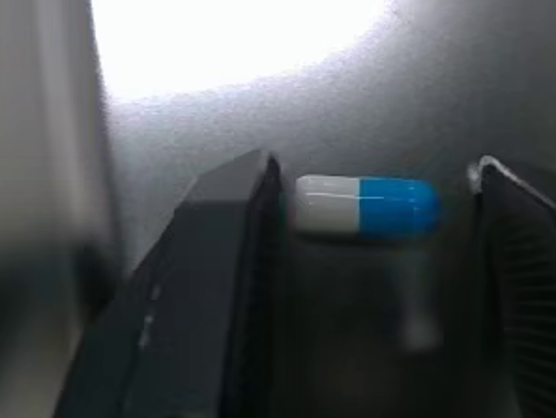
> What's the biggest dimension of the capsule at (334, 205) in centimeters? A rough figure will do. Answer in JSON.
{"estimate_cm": 2}
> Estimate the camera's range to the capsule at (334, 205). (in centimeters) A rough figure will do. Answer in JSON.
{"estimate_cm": 10}
